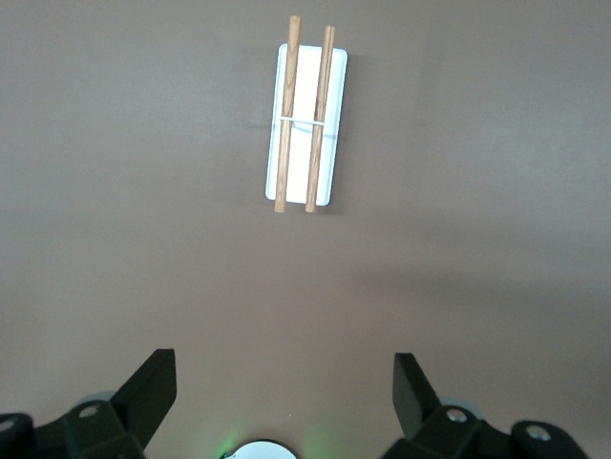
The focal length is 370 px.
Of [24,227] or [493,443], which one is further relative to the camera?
[24,227]

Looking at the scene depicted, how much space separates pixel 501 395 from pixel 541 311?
16.6 cm

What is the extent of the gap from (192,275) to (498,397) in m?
0.582

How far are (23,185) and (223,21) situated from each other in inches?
17.43

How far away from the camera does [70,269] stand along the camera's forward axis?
2.166 ft

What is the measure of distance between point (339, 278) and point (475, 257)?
0.228 meters

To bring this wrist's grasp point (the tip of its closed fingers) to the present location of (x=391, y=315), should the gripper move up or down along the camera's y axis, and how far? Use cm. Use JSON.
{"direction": "down", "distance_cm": 7.8}

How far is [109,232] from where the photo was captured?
643mm

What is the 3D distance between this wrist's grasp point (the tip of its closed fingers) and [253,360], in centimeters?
54.1

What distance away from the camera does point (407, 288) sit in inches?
24.65

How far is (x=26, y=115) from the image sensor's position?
24.13 inches

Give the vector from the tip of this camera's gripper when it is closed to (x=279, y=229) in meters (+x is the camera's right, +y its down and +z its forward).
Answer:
(-0.039, -0.070, 0.459)

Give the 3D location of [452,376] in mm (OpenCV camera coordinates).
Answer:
(253, 251, 649)

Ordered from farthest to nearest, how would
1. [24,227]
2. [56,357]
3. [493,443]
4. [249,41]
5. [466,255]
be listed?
[56,357], [24,227], [466,255], [249,41], [493,443]

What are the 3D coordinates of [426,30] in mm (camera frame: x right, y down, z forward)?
(177, -306, 552)

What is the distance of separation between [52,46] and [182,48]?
0.215m

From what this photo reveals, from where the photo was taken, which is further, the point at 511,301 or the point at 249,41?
the point at 511,301

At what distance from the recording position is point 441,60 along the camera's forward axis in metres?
0.558

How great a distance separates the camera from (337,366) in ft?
2.169

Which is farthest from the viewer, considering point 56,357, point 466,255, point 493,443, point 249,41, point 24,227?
point 56,357

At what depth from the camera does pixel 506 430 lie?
0.658m

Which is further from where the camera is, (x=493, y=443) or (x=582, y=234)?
(x=582, y=234)

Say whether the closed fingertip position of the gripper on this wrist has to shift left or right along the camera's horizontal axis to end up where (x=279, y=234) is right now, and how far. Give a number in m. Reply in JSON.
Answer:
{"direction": "left", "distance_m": 0.039}

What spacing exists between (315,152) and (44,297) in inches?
22.54

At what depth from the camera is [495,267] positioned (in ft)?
1.997

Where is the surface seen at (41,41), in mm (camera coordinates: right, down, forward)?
(-429, -308, 590)

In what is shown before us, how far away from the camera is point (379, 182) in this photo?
0.598 m
